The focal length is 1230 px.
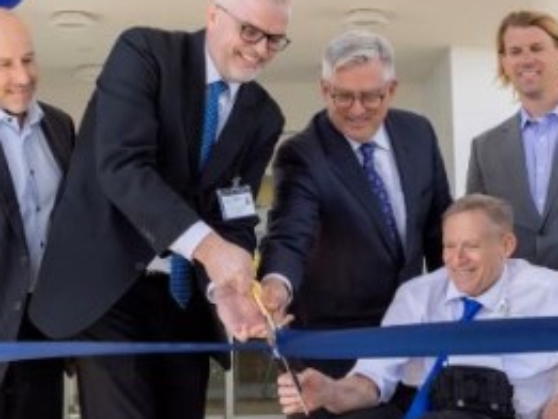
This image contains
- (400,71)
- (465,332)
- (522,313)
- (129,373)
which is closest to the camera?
(465,332)

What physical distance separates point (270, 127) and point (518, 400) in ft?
2.70

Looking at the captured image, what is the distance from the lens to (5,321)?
93.6 inches

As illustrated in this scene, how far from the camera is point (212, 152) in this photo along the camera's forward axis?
7.95 ft

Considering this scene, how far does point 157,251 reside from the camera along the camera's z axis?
2280mm

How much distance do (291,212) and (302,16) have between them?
5226 millimetres

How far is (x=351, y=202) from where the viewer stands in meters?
2.99

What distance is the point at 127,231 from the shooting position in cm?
235

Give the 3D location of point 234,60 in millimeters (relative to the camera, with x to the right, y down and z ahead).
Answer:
(-88, -288, 2378)

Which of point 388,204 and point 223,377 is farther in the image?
point 223,377

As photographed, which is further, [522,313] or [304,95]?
[304,95]

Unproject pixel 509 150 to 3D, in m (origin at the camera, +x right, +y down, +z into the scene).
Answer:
(0.65, -0.17, 3.49)

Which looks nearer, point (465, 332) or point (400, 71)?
point (465, 332)

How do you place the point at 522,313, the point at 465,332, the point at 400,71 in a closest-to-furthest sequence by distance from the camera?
1. the point at 465,332
2. the point at 522,313
3. the point at 400,71

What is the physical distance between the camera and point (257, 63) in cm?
236

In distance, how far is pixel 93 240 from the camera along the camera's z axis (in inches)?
92.0

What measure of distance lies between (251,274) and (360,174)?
0.94m

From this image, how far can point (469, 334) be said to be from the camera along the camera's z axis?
6.33 feet

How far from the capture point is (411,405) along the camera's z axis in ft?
8.87

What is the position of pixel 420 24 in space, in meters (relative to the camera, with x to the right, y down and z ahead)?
(0.94, -1.24, 8.23)

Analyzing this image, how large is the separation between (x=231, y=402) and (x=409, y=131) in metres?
7.29

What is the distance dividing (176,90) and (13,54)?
0.36 m

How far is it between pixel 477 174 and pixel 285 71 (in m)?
6.16
